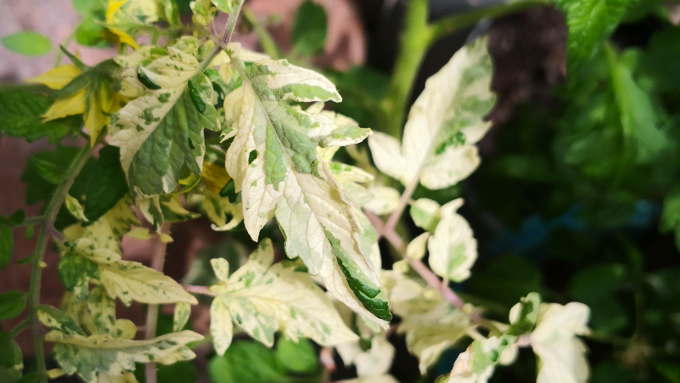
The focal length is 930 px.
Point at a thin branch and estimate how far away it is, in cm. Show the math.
Pixel: (43, 248)
Opposite edges: (41, 376), (87, 144)
Size in pixels = √((87 - 41)² + (376 - 144)²) = 237 px
True size ≈ 7.4 cm
Depth = focal length · true size / size in pixels = 930 · 7.4 / 237 = 29.0 cm
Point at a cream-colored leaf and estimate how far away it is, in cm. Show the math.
Pixel: (298, 181)
Opposite edges: (248, 67), (376, 323)
Size in pixels = √((376 - 248)² + (323 - 67)²) = 286 px
True size ≈ 7.6 cm
Depth = focal length · true size / size in pixels = 930 · 7.6 / 286 = 24.7 cm
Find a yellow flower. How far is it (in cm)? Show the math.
Pixel: (81, 97)
Opposite edges: (44, 73), (111, 114)
Size in pixels = √((111 - 44)² + (114 - 73)²) = 79 px
True size ≈ 2.5 cm
Depth = focal length · true size / size in pixels = 930 · 2.5 / 79 = 29.4 cm
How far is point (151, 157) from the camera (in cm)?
25.5
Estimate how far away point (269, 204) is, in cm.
24.6
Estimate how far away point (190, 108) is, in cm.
25.7
